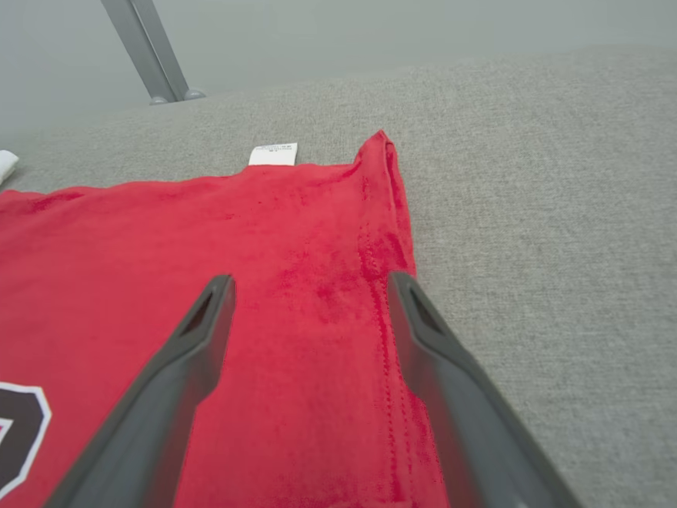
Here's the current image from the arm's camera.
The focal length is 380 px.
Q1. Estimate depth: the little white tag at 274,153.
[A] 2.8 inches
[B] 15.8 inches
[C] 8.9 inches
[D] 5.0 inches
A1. C

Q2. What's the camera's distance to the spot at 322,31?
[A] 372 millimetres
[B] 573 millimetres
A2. B

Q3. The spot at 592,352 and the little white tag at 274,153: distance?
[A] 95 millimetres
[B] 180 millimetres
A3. B

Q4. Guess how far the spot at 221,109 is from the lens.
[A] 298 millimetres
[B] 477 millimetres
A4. A

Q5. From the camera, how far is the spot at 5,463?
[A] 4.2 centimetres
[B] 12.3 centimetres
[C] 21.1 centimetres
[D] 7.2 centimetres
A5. B

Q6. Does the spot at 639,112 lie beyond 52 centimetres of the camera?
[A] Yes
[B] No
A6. B

